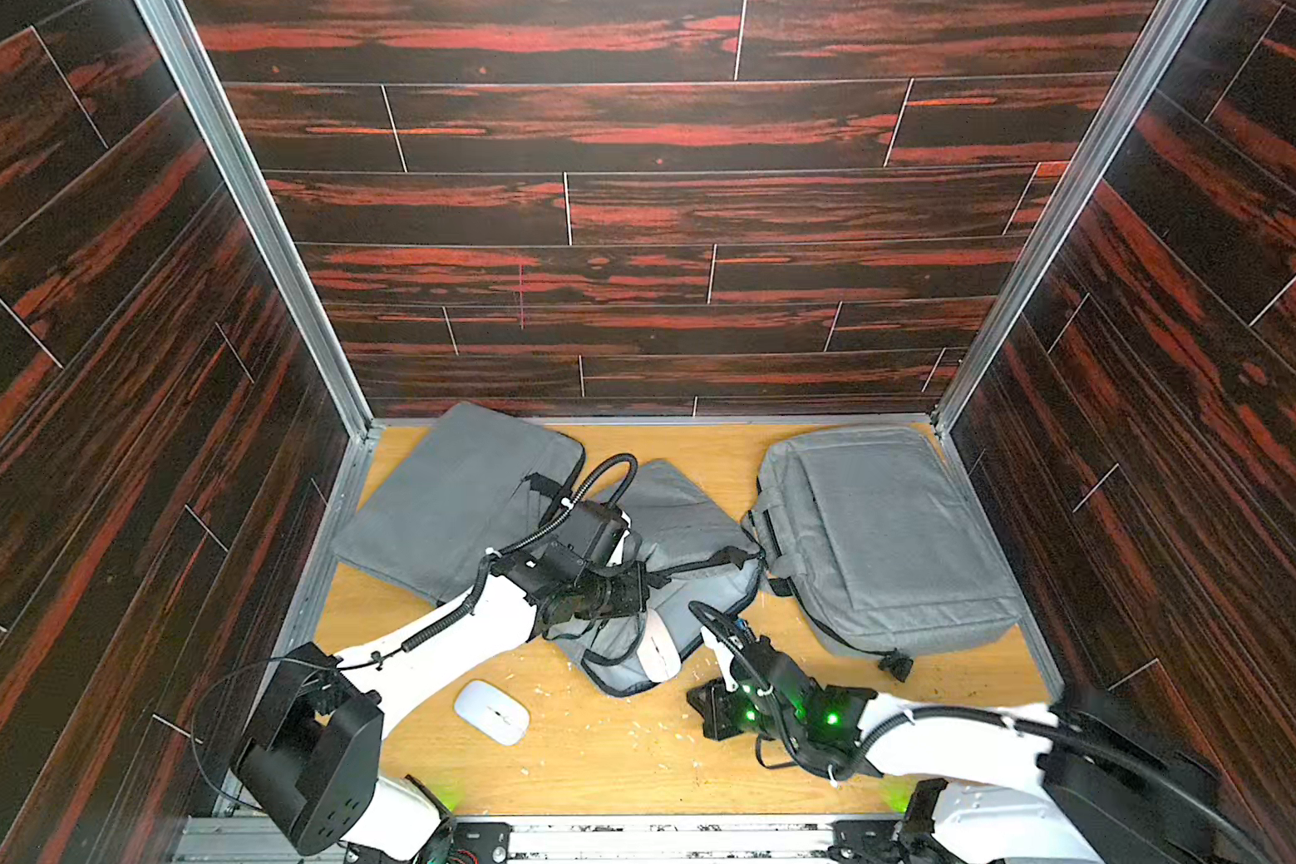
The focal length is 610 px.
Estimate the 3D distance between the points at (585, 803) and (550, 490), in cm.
50.9
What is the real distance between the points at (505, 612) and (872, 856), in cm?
56.3
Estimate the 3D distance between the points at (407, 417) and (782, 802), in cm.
97.7
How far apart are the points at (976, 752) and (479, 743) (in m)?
0.607
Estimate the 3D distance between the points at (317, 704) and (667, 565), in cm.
47.5
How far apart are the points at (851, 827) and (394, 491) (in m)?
0.872
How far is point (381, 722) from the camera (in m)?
0.436
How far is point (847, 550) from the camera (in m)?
0.948
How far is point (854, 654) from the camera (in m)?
0.888
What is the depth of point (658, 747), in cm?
83.1
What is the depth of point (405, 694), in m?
0.464
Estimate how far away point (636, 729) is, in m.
0.849
